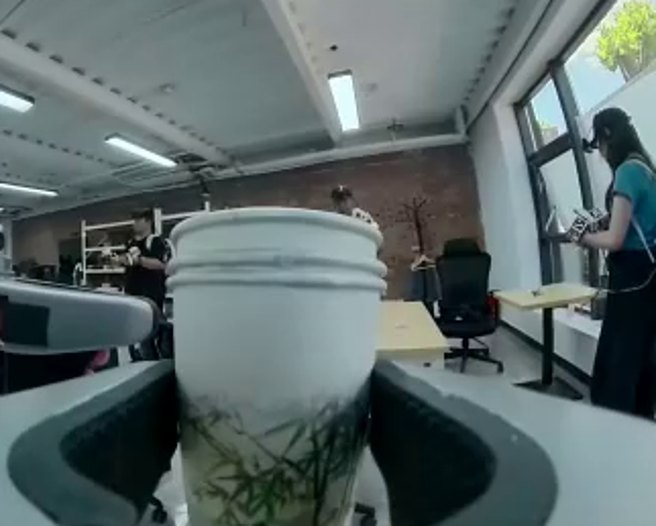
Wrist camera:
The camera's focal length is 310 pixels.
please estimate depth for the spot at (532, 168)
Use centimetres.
306.6 cm

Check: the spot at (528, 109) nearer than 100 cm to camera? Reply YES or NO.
NO

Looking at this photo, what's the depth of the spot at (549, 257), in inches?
122.1 in

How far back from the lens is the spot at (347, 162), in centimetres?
447.0 cm

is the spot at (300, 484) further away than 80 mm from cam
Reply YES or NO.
YES

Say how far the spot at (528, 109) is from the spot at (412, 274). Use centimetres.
248.9 cm

